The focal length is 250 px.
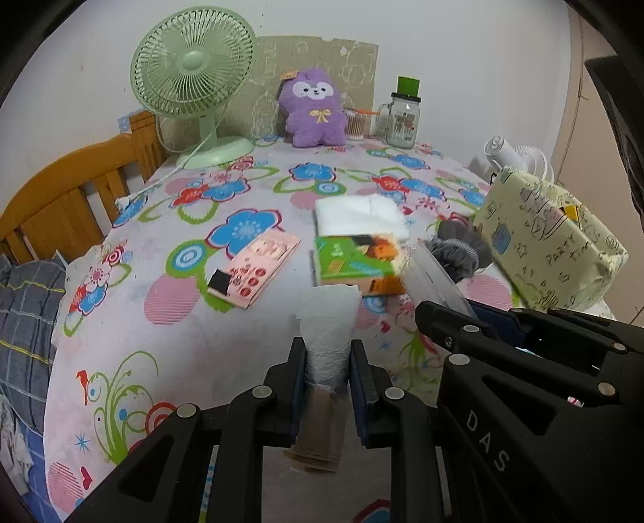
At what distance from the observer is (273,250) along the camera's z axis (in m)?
0.214

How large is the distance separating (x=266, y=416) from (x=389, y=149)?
22.88 inches

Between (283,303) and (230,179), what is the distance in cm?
26.5

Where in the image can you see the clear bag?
(430, 274)

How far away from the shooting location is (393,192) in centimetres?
32.6

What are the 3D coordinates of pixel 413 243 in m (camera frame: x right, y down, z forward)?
(0.093, -0.040, 0.245)

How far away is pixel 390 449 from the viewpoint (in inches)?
4.50

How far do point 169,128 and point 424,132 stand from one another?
0.734 meters

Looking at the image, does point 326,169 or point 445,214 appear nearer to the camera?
point 445,214

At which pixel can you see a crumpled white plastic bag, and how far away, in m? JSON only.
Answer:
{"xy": [330, 317], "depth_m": 0.117}

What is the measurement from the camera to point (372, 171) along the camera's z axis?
37.9 centimetres

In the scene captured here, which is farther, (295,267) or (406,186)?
(406,186)

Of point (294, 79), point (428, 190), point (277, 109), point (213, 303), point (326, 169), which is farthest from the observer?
point (277, 109)

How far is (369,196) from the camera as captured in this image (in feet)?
0.822

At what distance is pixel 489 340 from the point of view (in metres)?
0.074

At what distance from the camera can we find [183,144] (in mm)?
485

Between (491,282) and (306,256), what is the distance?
0.608 ft

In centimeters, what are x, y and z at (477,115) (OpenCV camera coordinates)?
(53.4, -58.3, 59.8)

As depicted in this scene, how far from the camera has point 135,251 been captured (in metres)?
0.220
